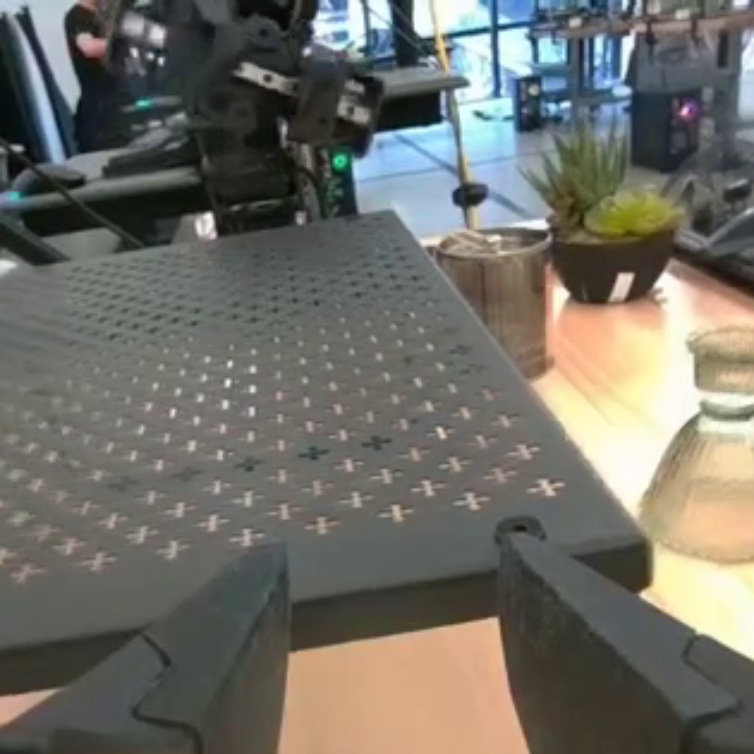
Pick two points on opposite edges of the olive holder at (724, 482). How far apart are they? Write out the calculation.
Actual size ~ 10.2 cm
Edge pixels: (719, 326), (719, 561)
Size in the image = 561 - 326 = 235 px
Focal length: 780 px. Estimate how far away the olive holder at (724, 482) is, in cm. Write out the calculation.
Distance from the camera = focal length * actual size / size in the image = 780 * 10.2 / 235 = 33.9 cm
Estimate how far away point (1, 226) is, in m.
0.69
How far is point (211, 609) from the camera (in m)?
0.08
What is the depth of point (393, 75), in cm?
130.6
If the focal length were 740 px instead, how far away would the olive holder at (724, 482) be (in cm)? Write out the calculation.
Distance from the camera = focal length * actual size / size in the image = 740 * 10.2 / 235 = 32.1 cm
